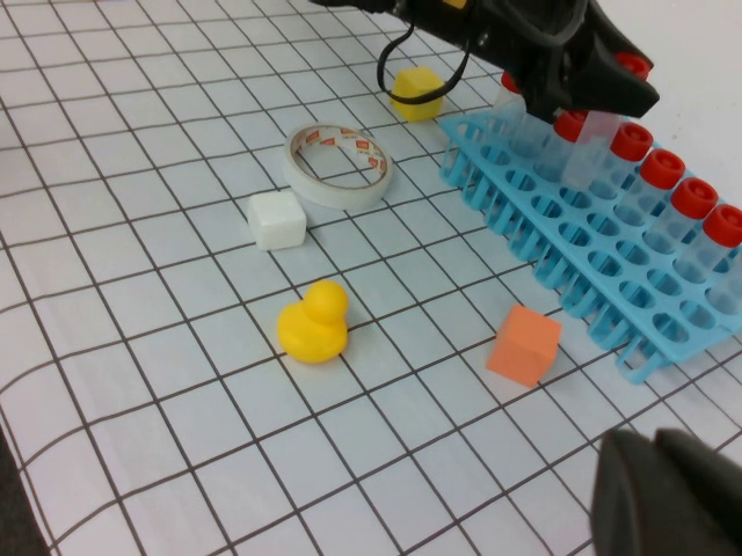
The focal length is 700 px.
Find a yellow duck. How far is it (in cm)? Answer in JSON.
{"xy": [313, 329], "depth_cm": 44.8}
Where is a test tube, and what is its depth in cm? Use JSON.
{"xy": [661, 170], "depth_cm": 51.9}
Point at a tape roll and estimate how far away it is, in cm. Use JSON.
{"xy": [318, 136], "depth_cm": 61.8}
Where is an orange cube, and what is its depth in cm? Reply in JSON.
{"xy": [526, 342], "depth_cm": 46.2}
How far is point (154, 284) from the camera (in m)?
0.474
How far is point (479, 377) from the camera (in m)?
0.483
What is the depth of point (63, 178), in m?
0.523
